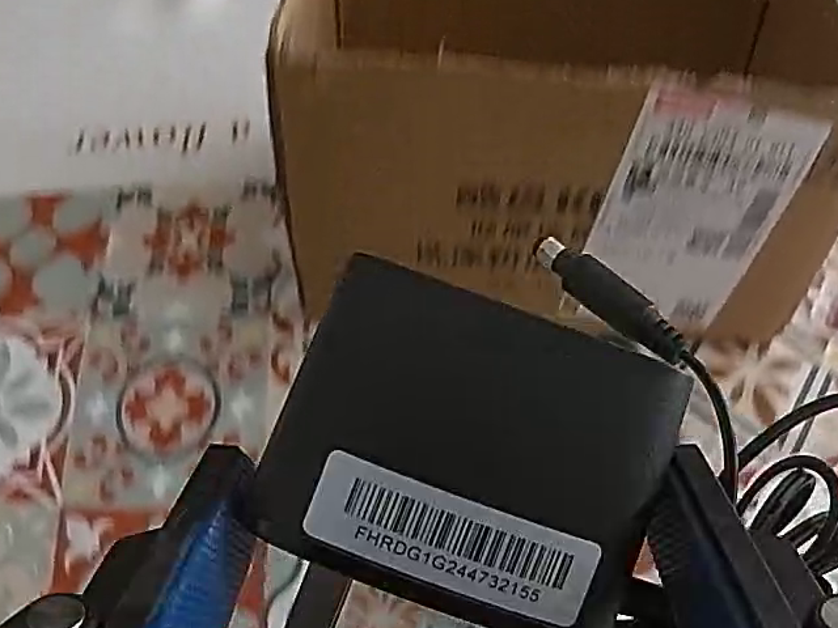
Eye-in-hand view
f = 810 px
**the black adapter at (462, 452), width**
5 cm

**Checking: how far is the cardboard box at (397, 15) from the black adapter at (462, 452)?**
35 cm

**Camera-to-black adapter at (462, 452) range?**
10 cm

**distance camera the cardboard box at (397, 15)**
42 cm

